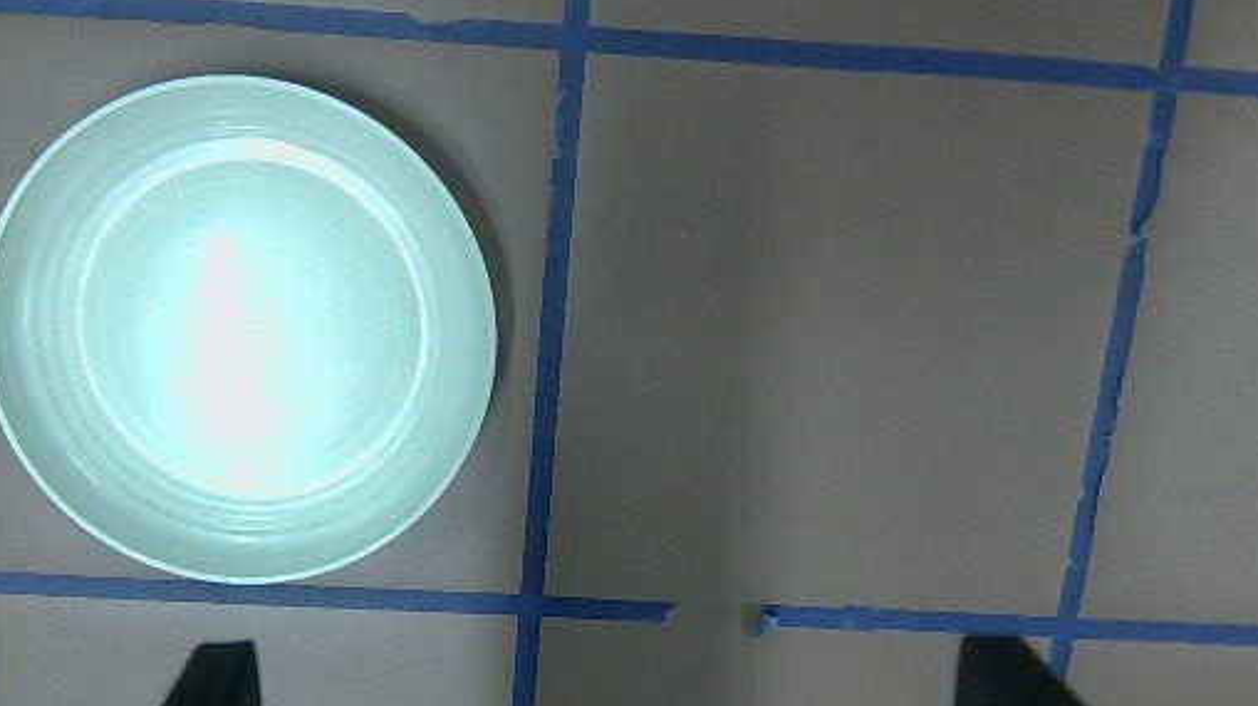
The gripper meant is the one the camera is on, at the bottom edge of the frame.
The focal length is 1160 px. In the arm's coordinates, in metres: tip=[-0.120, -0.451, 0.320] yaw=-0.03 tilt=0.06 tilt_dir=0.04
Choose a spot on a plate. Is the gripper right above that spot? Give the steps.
Plate: pixel (241, 320)
Spot straight below the gripper: (520, 329)
Offset right in the image ≈ -0.111 m
Offset up in the image ≈ 0.007 m
Image right, in the arm's axes = (cos(yaw), sin(yaw)) = (cos(-0.03), sin(-0.03)) = (1.000, -0.030)
Image up, in the arm's axes = (-sin(yaw), cos(yaw)) = (0.030, 1.000)
Move = offset right × image right + offset up × image up = -0.111 × (1.000, -0.030) + 0.007 × (0.030, 1.000) = (-0.111, 0.010) m
New position = tip + move = (-0.120, -0.451) + (-0.111, 0.010) = (-0.231, -0.441) m
Length of the move = √((-0.111)² + 0.010²) = 0.111 m
Lined up (within 0.02 m)? 0.111 ≥ 0.02, so no
